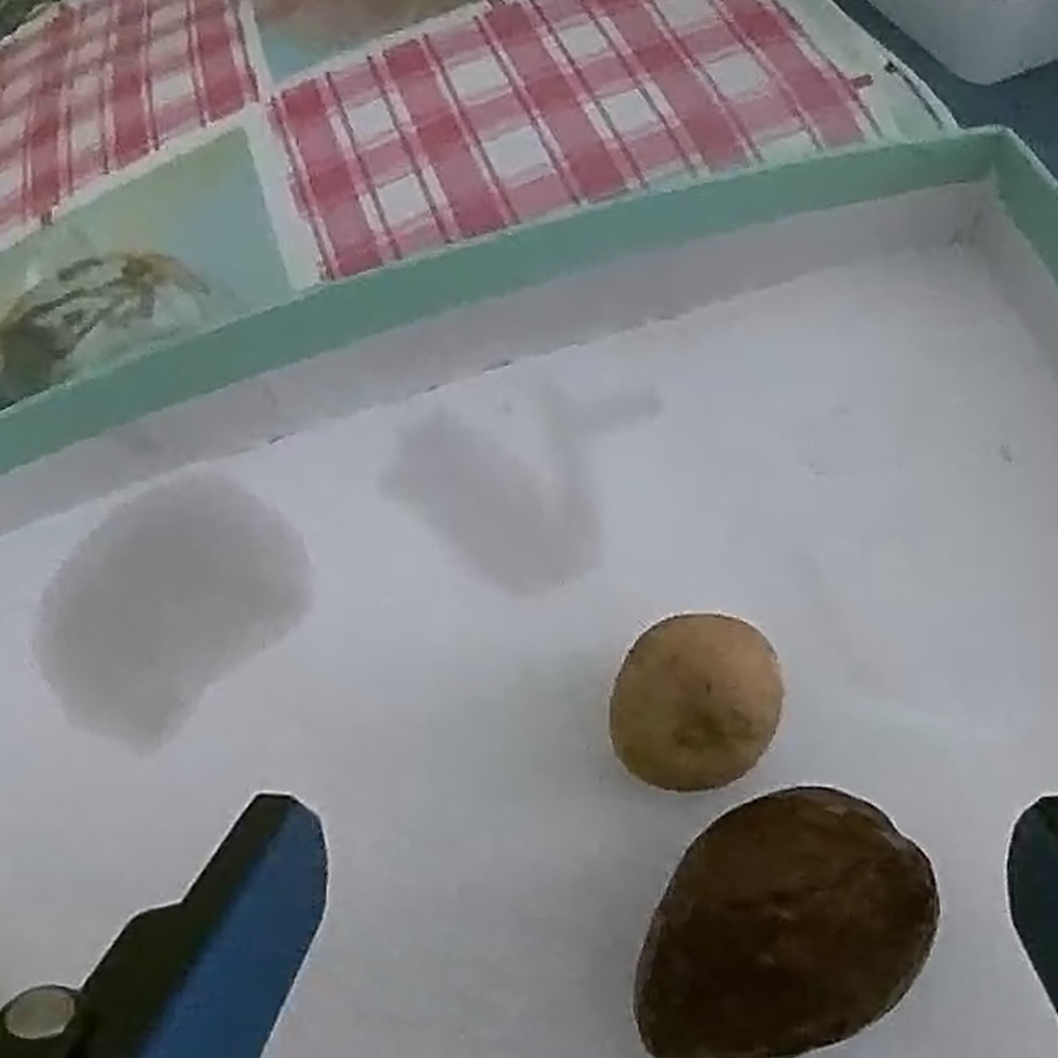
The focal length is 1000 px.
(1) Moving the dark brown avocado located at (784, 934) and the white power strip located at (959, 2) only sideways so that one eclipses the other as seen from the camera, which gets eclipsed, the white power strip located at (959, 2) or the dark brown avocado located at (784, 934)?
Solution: the white power strip
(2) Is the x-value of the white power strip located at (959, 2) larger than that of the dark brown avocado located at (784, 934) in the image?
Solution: yes
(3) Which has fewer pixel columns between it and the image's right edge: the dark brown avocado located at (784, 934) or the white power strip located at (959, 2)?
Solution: the white power strip
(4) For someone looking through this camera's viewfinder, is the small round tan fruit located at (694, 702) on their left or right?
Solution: right
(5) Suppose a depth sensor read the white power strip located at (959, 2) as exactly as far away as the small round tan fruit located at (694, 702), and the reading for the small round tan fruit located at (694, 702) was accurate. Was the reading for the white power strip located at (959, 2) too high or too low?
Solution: too low
